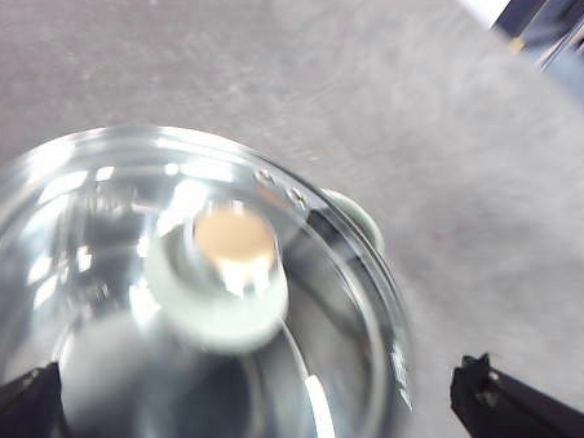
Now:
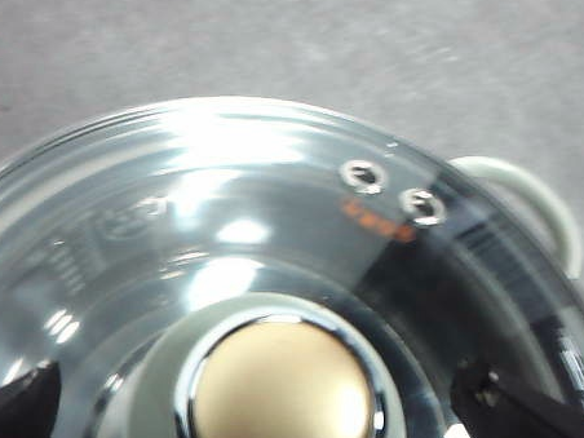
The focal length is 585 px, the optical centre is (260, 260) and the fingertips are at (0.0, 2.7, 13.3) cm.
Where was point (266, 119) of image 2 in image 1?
[206, 147]
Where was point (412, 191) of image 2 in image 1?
[291, 188]
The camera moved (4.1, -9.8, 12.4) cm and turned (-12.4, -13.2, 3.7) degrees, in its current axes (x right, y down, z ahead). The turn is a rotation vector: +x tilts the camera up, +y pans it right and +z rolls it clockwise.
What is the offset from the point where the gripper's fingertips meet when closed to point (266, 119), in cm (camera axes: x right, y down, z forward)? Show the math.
Same point in image 1: (206, 147)
Lens distortion: small
With the camera's turn undone = (206, 147) rotated by (12.4, 13.2, -3.7) degrees = (331, 6)
Shift in y = 6 - 119 = -113 px
Pixels from centre = 6 - 260 = -254 px
Depth = (focal length * move down - pixels from centre * move ahead) / shift = (585 * (-9.8) - (-254) * 12.4) / (-113) = (-5733 - (-3149.6)) / (-113) = -2583.4 / (-113) = 22.9 cm
Right of the camera = (x - centre x) * depth / focal length = (266 - 260) * 22.9 / 585 = 0.2 cm
Down from the camera = (y - centre y) * depth / focal length = (119 - 260) * 22.9 / 585 = -5.5 cm
From the fingertips = (right, down, depth) - fingertips = (0.2, -5.5, 22.9) - (0.0, 2.7, 13.3) = (0.2, -8.2, 9.6) cm
Between the fingers? no
